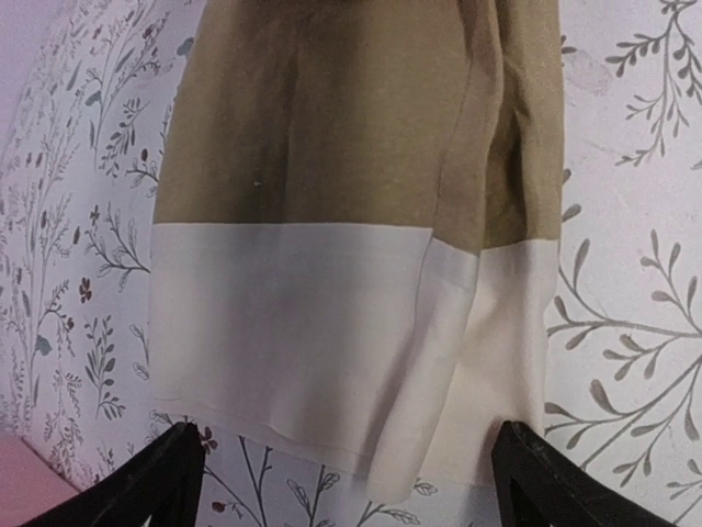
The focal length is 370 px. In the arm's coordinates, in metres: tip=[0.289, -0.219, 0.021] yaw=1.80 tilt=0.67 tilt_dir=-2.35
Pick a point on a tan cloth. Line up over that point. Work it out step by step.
Tan cloth: at (359, 187)
Spot straight below the gripper: (368, 430)
Error right in the image ≈ -0.002 m
Error up in the image ≈ 0.075 m
Image right, in the arm's axes = (cos(yaw), sin(yaw)) = (cos(1.80), sin(1.80)) = (-0.227, 0.974)
Image up, in the arm's axes = (-sin(yaw), cos(yaw)) = (-0.974, -0.227)
Move = error right * image right + error up * image up = -0.002 * (-0.227, 0.974) + 0.075 * (-0.974, -0.227) = (-0.073, -0.019) m
Target = tip + move = (0.289, -0.219) + (-0.073, -0.019) = (0.216, -0.238) m
Length of the move = sqrt((-0.073)^2 + (-0.019)^2) = 0.075 m
Lined up before the move (within 0.02 m)? 0.075 >= 0.02, so no
